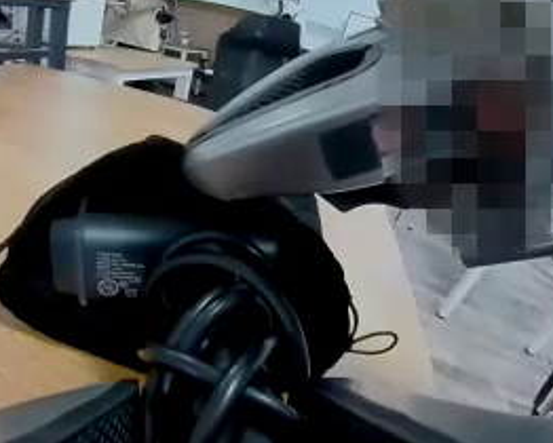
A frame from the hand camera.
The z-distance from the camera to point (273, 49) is 140.3 centimetres.
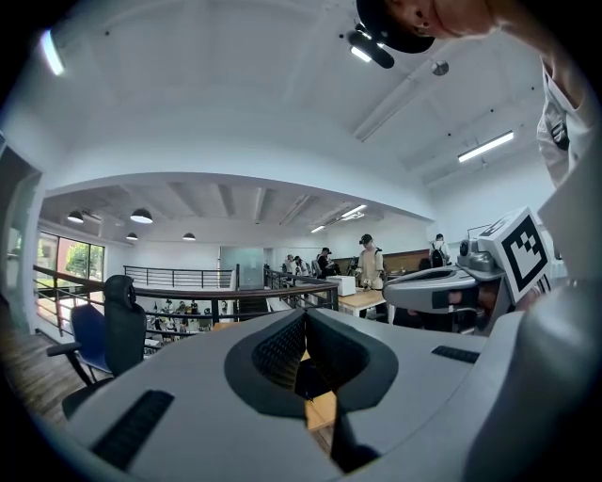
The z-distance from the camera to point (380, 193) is 210.0 centimetres.
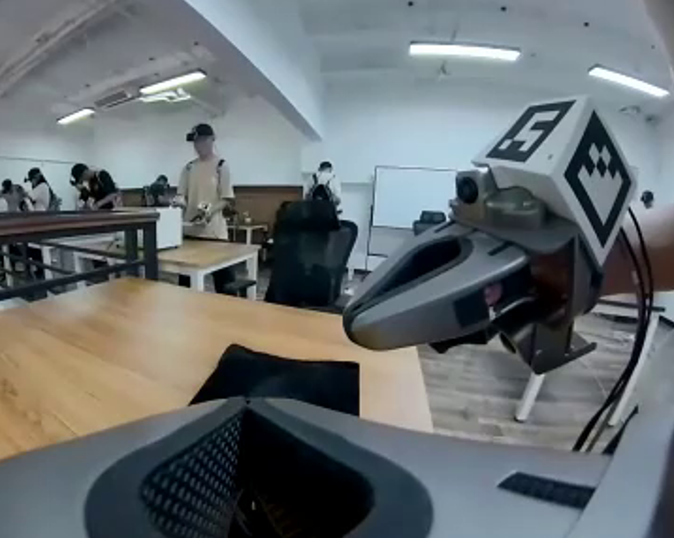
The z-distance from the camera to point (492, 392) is 183.3 centimetres.
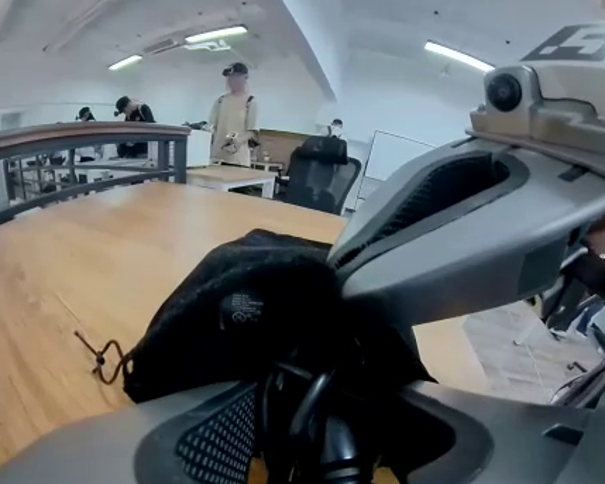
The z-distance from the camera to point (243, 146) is 197.0 centimetres.
